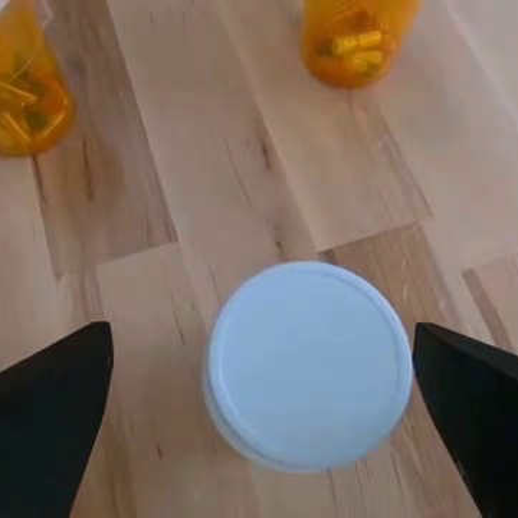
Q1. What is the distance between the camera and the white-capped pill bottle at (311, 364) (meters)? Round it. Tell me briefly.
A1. The camera is separated from the white-capped pill bottle at (311, 364) by 0.08 m.

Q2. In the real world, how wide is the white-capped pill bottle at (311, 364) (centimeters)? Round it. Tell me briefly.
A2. The real width of the white-capped pill bottle at (311, 364) is roughly 4 cm.

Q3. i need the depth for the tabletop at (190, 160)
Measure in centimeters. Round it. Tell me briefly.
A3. The depth of the tabletop at (190, 160) is 17 cm.

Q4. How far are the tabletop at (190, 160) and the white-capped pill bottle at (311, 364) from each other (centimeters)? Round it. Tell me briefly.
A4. Going straight from the tabletop at (190, 160) to the white-capped pill bottle at (311, 364) covers 11 cm.

